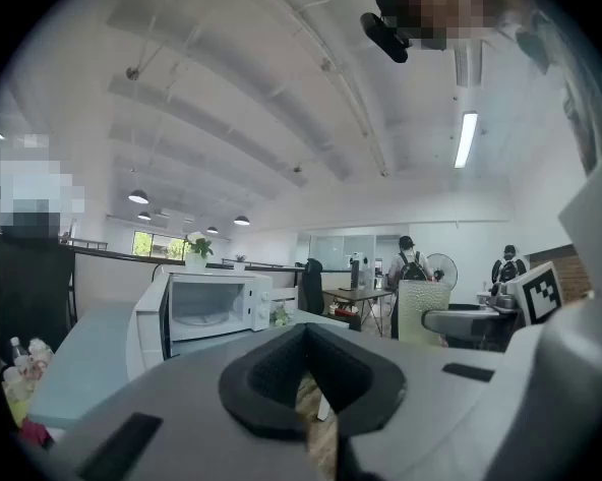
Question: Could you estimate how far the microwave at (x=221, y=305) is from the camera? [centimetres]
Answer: 70.7 centimetres

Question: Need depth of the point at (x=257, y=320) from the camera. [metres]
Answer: 0.616 metres

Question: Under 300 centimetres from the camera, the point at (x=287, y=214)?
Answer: no

